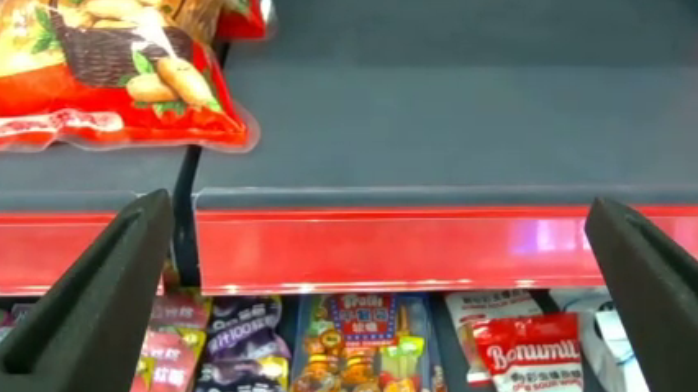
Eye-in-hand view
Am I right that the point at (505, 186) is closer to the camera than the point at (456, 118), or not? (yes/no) Yes.
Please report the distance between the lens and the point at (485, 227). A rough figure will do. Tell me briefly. Relative to the camera, the point at (485, 227) sits at a depth of 9 inches.
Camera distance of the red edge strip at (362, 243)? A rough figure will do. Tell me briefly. Looking through the camera, the red edge strip at (362, 243) is about 9 inches away.
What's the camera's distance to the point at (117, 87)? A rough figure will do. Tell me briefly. In this image, the depth of the point at (117, 87) is roughly 9 inches.
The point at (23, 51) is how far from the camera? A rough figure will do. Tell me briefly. From where the picture was taken, the point at (23, 51) is about 9 inches away.
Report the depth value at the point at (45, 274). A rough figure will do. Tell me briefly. The point at (45, 274) has a depth from the camera of 9 inches.
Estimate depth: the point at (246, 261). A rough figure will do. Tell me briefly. Looking through the camera, the point at (246, 261) is about 9 inches away.
